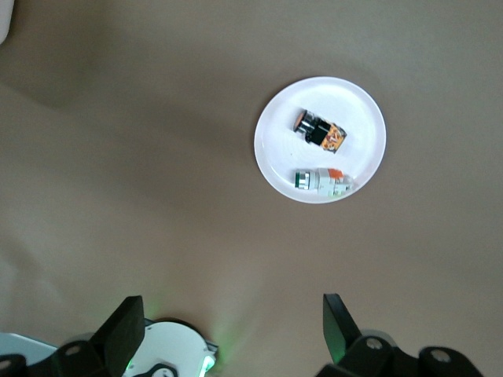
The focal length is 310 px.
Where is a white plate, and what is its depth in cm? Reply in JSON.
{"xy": [339, 101], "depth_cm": 41.7}
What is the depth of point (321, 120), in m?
0.414
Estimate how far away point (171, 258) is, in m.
0.565
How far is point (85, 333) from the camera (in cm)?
67.2
